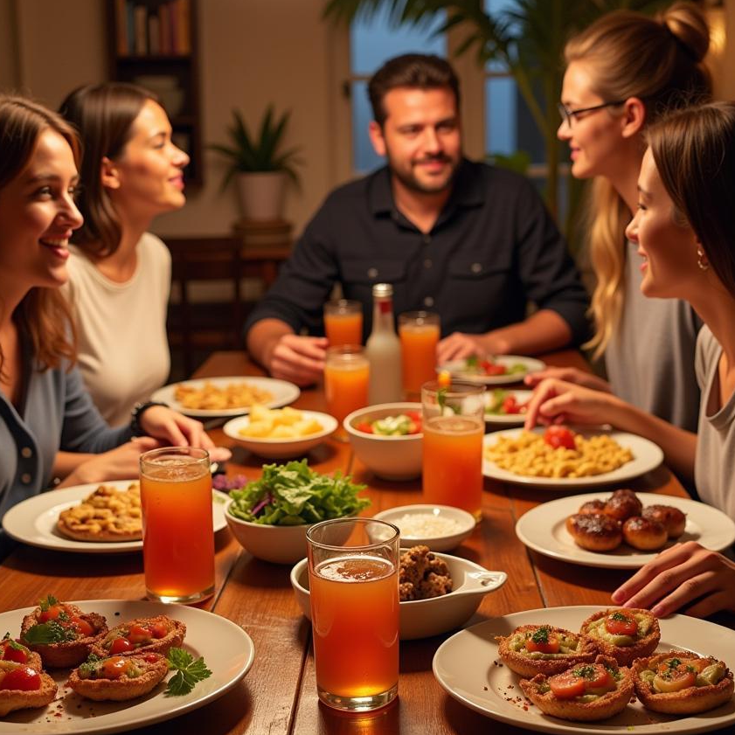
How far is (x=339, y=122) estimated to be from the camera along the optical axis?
19.9 ft

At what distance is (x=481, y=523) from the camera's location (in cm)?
172

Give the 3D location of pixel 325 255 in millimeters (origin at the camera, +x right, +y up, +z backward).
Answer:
(-132, 354, -3512)

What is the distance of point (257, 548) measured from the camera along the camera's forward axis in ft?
4.93

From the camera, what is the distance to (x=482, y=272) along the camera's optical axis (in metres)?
3.45

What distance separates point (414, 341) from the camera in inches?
99.7

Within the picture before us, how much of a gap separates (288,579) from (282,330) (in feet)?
5.45

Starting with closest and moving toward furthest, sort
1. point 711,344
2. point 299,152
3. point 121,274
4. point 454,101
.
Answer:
point 711,344 < point 121,274 < point 454,101 < point 299,152

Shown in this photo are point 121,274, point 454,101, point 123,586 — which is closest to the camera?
point 123,586

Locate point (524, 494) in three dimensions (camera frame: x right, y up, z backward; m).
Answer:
(0.26, -0.21, -1.85)

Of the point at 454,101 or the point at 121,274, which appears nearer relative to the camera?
the point at 121,274

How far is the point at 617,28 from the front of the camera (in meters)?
2.55

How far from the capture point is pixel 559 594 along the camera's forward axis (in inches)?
55.9

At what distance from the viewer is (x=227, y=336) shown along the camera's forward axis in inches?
198

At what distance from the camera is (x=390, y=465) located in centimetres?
189

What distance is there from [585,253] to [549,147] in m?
1.09

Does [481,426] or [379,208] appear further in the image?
[379,208]

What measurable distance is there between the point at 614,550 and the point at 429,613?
0.39 meters

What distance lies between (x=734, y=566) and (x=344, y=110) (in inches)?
198

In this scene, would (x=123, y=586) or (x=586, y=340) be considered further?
(x=586, y=340)

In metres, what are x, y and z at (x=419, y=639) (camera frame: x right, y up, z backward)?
(0.06, -0.31, -1.28)

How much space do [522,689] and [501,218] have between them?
8.21ft

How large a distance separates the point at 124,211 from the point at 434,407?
1.39 m
